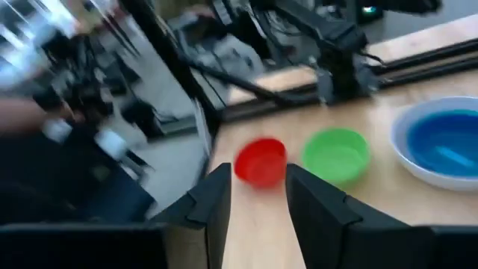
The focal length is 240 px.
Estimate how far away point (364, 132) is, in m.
0.500
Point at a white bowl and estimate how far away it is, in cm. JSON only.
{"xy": [455, 183], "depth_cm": 33.5}
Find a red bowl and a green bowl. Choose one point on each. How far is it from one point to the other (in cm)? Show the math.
Red bowl: pixel (261, 159), depth ≈ 56.1 cm
Green bowl: pixel (336, 154), depth ≈ 47.7 cm
Offset across the image ≈ 14.0 cm
Depth offset = 56.1 - 47.7 = 8.4 cm
Total distance = √(offset across the image² + depth offset²) = √(14.0² + 8.4²) = 16.3 cm
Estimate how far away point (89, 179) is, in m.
1.270
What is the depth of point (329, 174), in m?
0.457
